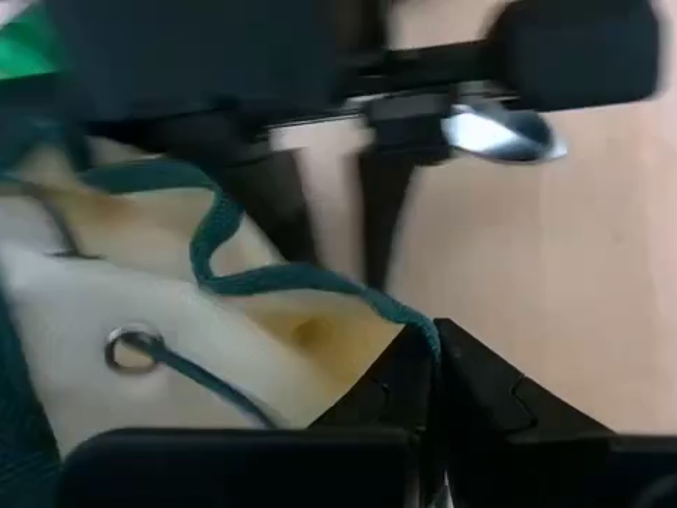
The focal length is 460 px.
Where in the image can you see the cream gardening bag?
[100,332]

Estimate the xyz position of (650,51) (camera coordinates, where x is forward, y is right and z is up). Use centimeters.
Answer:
(9.9, 7.3, 4.7)

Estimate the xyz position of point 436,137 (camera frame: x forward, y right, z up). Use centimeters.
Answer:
(12.9, 2.8, 3.3)

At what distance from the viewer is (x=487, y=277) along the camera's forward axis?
0.705 ft

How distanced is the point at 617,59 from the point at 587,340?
0.141 meters

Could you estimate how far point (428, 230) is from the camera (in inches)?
8.84

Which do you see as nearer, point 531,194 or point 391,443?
point 391,443

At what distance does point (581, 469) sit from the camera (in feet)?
0.121

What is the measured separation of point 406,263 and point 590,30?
0.457ft

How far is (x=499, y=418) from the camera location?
5.9 centimetres

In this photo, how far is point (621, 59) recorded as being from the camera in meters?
0.101

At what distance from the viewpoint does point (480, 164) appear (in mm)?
222

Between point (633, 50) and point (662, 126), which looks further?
point (662, 126)

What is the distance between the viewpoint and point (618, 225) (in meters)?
0.202

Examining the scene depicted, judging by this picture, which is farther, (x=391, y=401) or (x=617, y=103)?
(x=617, y=103)

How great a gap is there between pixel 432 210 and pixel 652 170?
106 mm

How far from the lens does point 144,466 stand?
0.037m
